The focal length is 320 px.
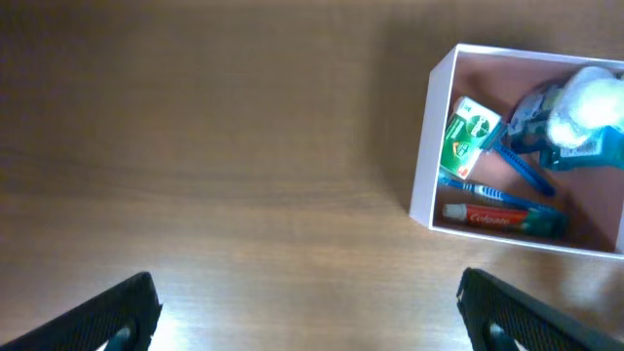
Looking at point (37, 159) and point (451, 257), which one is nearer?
point (451, 257)

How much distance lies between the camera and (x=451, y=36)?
16.02 inches

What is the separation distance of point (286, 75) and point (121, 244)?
0.333m

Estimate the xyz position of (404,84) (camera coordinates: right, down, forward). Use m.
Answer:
(0.118, -0.120, 0.413)

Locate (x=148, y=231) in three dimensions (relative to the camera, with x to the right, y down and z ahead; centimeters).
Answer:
(-23.3, 7.8, 44.4)

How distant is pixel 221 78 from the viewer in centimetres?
43.3

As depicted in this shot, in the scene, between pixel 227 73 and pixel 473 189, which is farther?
pixel 227 73

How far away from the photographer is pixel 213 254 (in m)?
0.437

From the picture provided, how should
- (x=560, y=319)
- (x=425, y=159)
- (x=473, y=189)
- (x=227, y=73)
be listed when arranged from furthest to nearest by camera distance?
(x=227, y=73), (x=473, y=189), (x=425, y=159), (x=560, y=319)

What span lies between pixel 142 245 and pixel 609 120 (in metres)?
0.546

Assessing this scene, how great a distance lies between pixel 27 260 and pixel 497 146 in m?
0.669

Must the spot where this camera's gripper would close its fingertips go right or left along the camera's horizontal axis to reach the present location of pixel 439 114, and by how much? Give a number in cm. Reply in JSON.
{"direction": "right", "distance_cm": 13.5}

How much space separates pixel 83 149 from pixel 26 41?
7.10 inches

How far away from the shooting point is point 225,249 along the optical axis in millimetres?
435

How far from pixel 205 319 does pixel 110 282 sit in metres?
0.148

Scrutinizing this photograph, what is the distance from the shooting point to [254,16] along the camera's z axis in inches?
16.87

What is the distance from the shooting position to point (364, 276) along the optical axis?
420 mm

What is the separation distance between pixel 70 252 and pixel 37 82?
0.252 meters

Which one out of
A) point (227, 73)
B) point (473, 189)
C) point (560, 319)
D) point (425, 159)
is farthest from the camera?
point (227, 73)

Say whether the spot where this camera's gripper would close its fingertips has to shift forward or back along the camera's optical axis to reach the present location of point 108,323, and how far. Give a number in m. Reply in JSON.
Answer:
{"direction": "back", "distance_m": 0.022}

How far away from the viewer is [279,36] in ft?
1.397

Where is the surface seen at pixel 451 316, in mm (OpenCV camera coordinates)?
(180, 183, 411)

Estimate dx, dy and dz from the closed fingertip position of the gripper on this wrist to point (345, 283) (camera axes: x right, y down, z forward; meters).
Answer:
(0.043, 0.109, 0.327)

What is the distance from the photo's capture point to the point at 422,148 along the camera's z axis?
390 millimetres

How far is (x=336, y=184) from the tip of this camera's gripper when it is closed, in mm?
329

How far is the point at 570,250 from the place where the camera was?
1.080 feet

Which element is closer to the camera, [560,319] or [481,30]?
[560,319]
